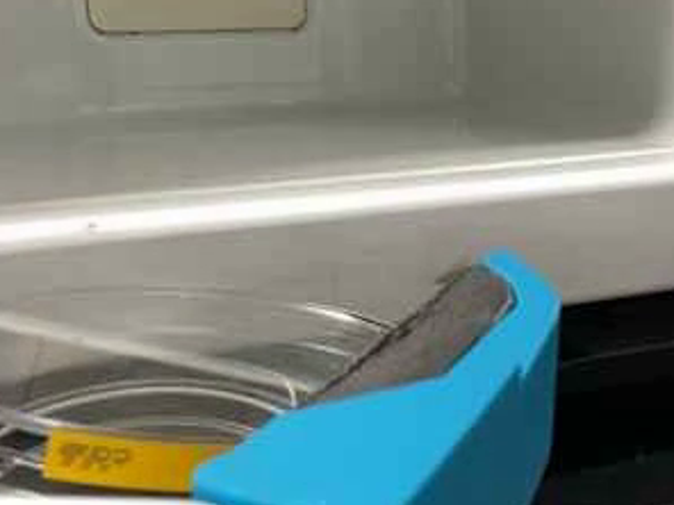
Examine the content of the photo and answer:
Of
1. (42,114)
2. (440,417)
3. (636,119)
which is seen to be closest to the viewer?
(440,417)

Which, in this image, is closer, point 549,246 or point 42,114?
point 549,246

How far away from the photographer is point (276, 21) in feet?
1.663

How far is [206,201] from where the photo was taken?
25.3cm

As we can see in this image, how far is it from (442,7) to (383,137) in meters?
0.139

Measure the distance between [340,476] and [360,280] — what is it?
174mm

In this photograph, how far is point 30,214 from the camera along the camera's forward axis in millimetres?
246

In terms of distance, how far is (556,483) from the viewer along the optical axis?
0.838 feet

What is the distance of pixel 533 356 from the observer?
10.0 cm

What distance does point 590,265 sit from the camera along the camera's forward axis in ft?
0.877

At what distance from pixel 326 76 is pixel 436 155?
0.203m

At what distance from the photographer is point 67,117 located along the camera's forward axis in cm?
49.4

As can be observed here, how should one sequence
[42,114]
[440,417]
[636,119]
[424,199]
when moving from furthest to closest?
[42,114], [636,119], [424,199], [440,417]

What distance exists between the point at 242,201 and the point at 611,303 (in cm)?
10.6

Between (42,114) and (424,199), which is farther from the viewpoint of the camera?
(42,114)

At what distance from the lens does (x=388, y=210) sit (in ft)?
0.826

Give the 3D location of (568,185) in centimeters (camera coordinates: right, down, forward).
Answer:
(6.0, -1.7, 26.4)

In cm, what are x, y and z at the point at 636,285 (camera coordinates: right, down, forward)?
(8.1, 0.9, 27.2)

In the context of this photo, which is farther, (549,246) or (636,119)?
(636,119)

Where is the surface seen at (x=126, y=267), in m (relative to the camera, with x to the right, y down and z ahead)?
(-0.046, 0.003, 0.239)

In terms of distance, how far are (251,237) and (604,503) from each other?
10.6 centimetres

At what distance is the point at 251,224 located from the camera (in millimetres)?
244

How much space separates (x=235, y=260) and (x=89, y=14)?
28.6 cm
